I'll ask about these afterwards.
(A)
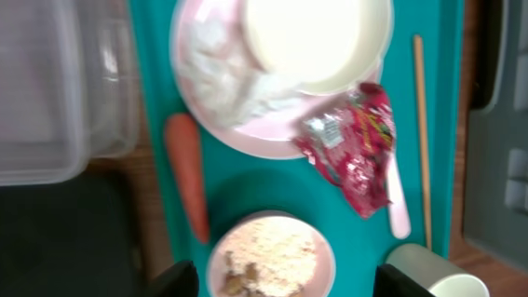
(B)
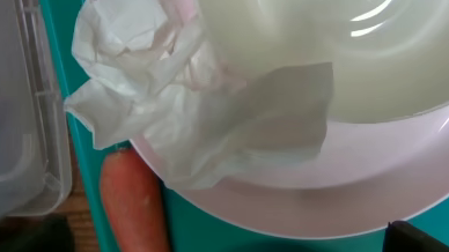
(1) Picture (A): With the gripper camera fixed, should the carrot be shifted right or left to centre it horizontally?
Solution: right
